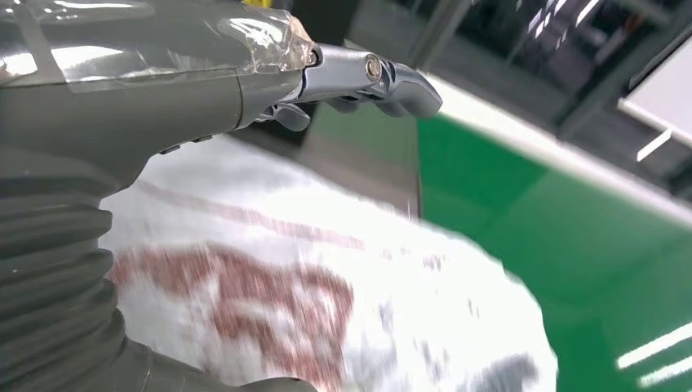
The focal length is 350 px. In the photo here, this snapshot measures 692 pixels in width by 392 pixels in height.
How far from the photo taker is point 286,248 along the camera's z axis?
0.28 m

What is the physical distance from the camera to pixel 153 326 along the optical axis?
206 millimetres

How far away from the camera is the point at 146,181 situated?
0.26 meters

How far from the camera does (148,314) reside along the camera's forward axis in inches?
8.21

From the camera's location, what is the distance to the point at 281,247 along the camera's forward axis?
28.0 cm
